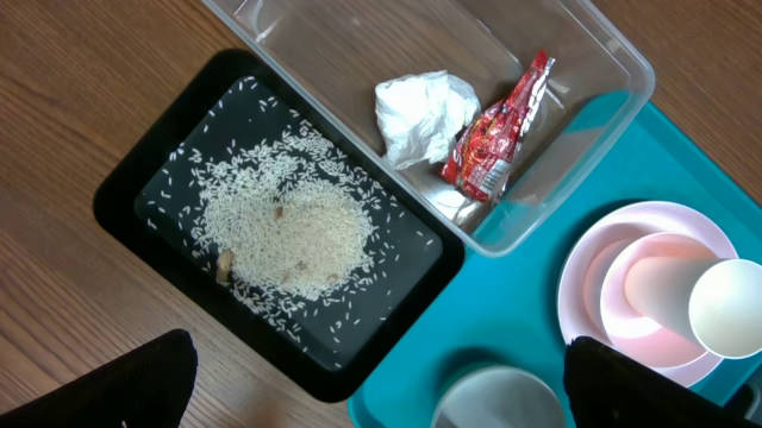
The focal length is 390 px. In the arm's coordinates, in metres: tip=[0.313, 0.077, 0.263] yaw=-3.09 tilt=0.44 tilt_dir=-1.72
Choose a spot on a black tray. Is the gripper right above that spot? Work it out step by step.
Black tray: at (329, 379)
Spot straight below the gripper: (356, 244)
Error right in the image ~ -0.026 m
Error up in the image ~ -0.126 m
Image right, in the arm's axes = (cos(yaw), sin(yaw)) = (cos(-3.09), sin(-3.09)) = (-0.999, -0.052)
Image up, in the arm's axes = (-sin(yaw), cos(yaw)) = (0.052, -0.999)
Move = error right * image right + error up * image up = -0.026 * (-0.999, -0.052) + (-0.126) * (0.052, -0.999) = (0.019, 0.127) m
New position = tip + move = (0.313, 0.077) + (0.019, 0.127) = (0.332, 0.204) m
Distance to move = sqrt(0.019**2 + 0.127**2) = 0.128 m
Lined up (within 0.02 m)? 0.128 >= 0.02, so no
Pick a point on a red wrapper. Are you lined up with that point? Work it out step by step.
Red wrapper: at (478, 167)
Spot straight below the gripper: (356, 244)
Error right in the image ~ 0.102 m
Error up in the image ~ 0.070 m
Image right, in the arm's axes = (cos(yaw), sin(yaw)) = (cos(-3.09), sin(-3.09)) = (-0.999, -0.052)
Image up, in the arm's axes = (-sin(yaw), cos(yaw)) = (0.052, -0.999)
Move = error right * image right + error up * image up = 0.102 * (-0.999, -0.052) + 0.070 * (0.052, -0.999) = (-0.098, -0.075) m
New position = tip + move = (0.313, 0.077) + (-0.098, -0.075) = (0.215, 0.002) m
Distance to move = sqrt((-0.098)**2 + (-0.075)**2) = 0.123 m
Lined up (within 0.02 m)? 0.123 >= 0.02, so no
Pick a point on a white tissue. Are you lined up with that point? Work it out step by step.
White tissue: at (426, 102)
Spot straight below the gripper: (356, 244)
Error right in the image ~ 0.054 m
Error up in the image ~ 0.119 m
Image right, in the arm's axes = (cos(yaw), sin(yaw)) = (cos(-3.09), sin(-3.09)) = (-0.999, -0.052)
Image up, in the arm's axes = (-sin(yaw), cos(yaw)) = (0.052, -0.999)
Move = error right * image right + error up * image up = 0.054 * (-0.999, -0.052) + 0.119 * (0.052, -0.999) = (-0.048, -0.122) m
New position = tip + move = (0.313, 0.077) + (-0.048, -0.122) = (0.265, -0.045) m
Distance to move = sqrt((-0.048)**2 + (-0.122)**2) = 0.131 m
Lined up (within 0.02 m)? 0.131 >= 0.02, so no
